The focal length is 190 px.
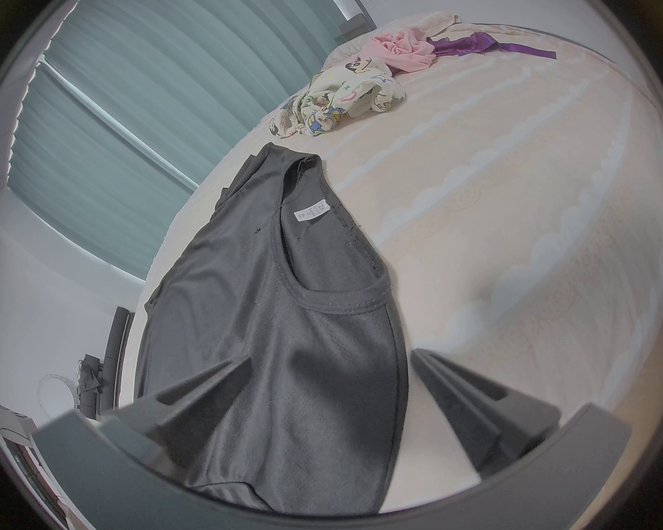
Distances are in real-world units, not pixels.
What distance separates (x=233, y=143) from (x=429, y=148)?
64.85 inches

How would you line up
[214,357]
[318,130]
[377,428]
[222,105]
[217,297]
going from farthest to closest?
[222,105] → [318,130] → [217,297] → [214,357] → [377,428]

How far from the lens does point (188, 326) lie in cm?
20.4

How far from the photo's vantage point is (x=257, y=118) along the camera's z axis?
3.772 ft

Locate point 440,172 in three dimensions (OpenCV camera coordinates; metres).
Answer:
(0.082, -0.069, 0.119)

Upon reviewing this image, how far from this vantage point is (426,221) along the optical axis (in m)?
0.11

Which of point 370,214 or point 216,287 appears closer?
point 370,214

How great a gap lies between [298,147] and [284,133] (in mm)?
112

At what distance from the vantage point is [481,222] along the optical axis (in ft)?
0.29

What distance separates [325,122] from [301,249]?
207 mm

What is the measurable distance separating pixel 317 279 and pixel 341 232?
4.0 centimetres

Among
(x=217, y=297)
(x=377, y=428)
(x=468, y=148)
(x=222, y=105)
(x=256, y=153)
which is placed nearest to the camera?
(x=377, y=428)

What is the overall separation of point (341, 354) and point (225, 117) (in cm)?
171.4

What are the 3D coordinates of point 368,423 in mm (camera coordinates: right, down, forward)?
(19, 77, 73)

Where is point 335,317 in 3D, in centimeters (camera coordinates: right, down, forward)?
(0.3, 3.2, 11.3)

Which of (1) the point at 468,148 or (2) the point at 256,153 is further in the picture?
(2) the point at 256,153

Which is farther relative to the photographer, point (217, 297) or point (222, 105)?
point (222, 105)

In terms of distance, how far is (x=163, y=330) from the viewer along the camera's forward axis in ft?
0.91

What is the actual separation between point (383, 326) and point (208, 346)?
0.18m

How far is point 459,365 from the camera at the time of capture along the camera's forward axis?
0.07 meters

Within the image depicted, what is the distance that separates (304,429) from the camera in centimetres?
8.6

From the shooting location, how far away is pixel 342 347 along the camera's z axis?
0.10m

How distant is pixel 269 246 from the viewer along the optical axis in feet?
0.59
